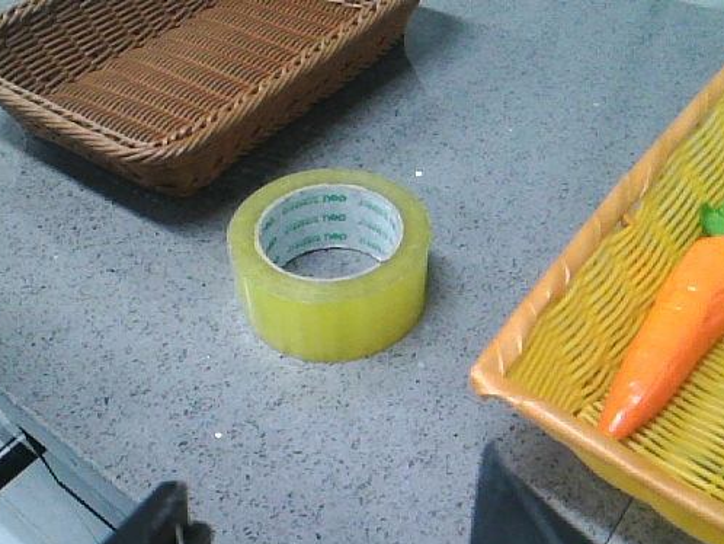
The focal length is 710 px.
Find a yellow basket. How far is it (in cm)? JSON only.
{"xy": [708, 461], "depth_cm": 33.0}
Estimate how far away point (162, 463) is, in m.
0.355
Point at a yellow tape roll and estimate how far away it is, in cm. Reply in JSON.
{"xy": [343, 319], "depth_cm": 36.8}
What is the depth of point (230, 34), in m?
0.626
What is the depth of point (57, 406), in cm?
38.1
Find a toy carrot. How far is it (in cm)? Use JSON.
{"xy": [708, 287], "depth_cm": 35.5}
